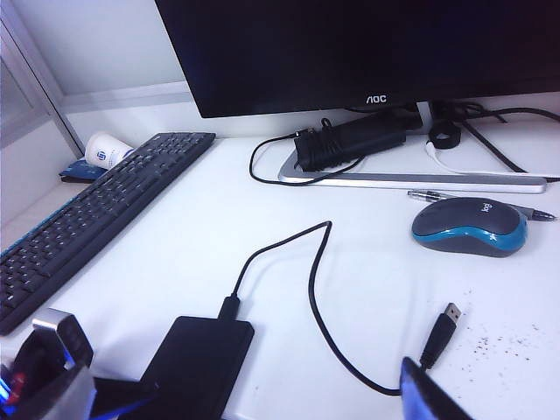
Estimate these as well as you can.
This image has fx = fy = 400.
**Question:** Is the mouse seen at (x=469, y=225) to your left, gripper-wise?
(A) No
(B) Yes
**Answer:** A

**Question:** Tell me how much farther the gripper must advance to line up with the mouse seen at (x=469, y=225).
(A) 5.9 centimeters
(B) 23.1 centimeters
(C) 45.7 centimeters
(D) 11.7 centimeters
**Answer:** B

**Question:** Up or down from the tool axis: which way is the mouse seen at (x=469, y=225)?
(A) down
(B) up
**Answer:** A

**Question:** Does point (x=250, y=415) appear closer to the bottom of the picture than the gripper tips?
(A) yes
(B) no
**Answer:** A

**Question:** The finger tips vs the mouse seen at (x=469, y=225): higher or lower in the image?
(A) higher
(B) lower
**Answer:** B

